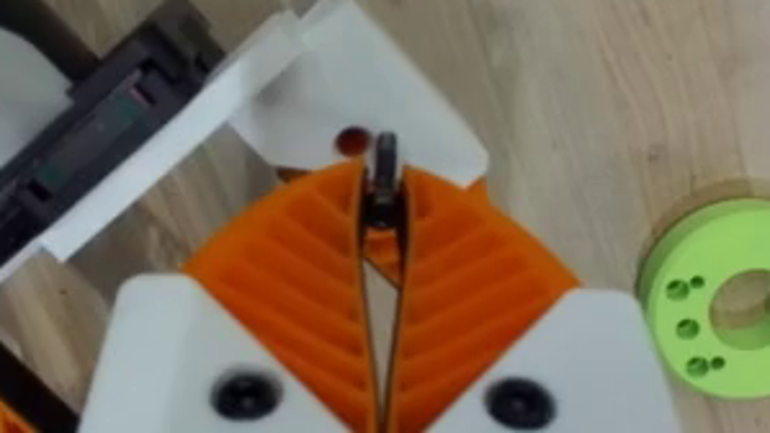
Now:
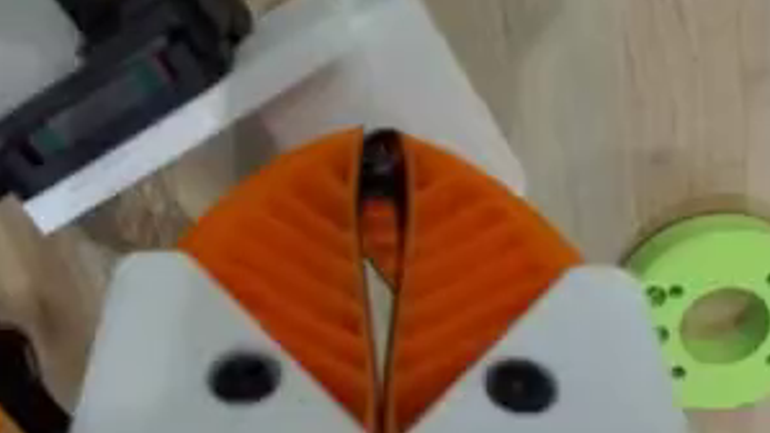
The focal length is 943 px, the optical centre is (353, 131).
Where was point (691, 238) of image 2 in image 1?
[703, 227]
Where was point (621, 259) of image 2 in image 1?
[642, 256]
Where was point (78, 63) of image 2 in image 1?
[68, 103]
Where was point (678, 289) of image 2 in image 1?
[699, 280]
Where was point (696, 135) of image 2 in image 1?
[686, 128]
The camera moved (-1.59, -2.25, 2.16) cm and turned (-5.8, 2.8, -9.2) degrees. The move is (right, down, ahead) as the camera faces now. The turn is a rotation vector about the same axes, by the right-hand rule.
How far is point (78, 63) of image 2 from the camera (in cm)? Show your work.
Same point in image 1: (68, 103)
Lens distortion: small
Corrected for the turn = (68, 103) rotated by (5.8, -2.8, 9.2) degrees = (30, -44)
Disparity in y = -44 - 63 = -107 px
Pixels from centre = -44 - 131 = -175 px
Depth = (focal length * move down - pixels from centre * move ahead) / disparity = (943 * (-2.25) - (-175) * 2.16) / (-107) = (-2121.75 - (-378)) / (-107) = -1743.75 / (-107) = 16.3 cm
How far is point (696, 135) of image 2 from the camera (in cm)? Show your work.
Same point in image 1: (686, 128)
Lens distortion: small
Corrected for the turn = (686, 128) rotated by (5.8, -2.8, 9.2) degrees = (640, 82)
Disparity in x = 640 - 696 = -56 px
Pixels from centre = 640 - 353 = 287 px
Depth = (focal length * move right - pixels from centre * move ahead) / disparity = (943 * (-1.59) - 287 * 2.16) / (-56) = (-1499.37 - 619.92) / (-56) = -2119.29 / (-56) = 37.8 cm
